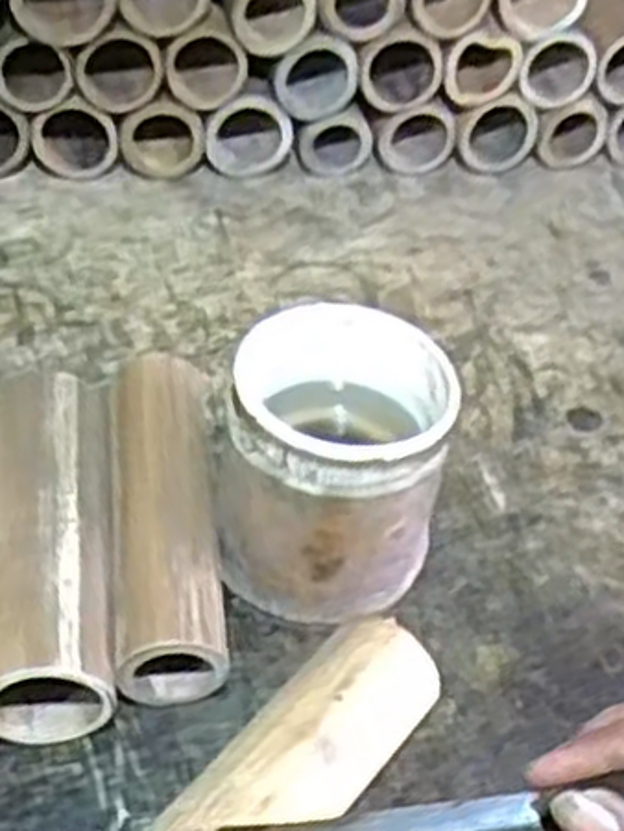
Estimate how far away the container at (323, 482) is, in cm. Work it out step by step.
Edge pixels: (338, 302), (338, 625)
Physical span ≈ 14.8 cm
Span in pixels = 625 − 302 = 323 px
Focal length ≈ 1250 px
Distance = focal length × physical span / span in pixels = 1250 × 14.8 / 323 = 57.3 cm
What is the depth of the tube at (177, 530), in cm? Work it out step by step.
Edge pixels: (157, 353), (173, 705)
Physical span ≈ 16.8 cm
Span in pixels = √((173 − 157)² + (705 − 353)²) = 352 px
Distance = focal length × physical span / span in pixels = 1250 × 16.8 / 352 = 59.7 cm
